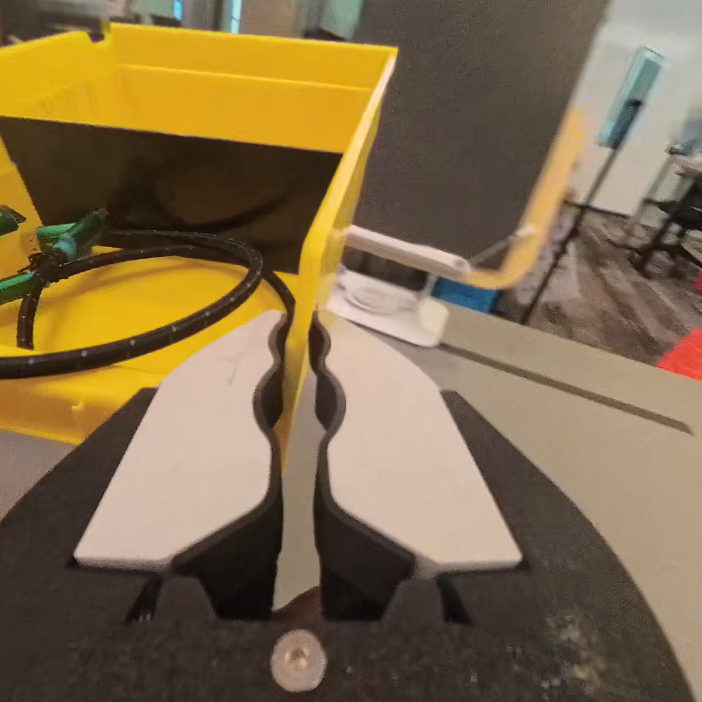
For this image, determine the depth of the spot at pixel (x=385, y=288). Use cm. 75.1 centimetres
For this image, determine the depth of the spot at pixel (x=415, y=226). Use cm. 54.8 centimetres
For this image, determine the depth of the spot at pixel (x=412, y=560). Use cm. 6.5 centimetres
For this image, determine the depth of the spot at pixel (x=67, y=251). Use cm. 21.5 centimetres
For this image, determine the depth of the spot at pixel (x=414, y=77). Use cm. 57.6 centimetres
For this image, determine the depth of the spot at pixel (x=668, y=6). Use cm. 539.6 centimetres
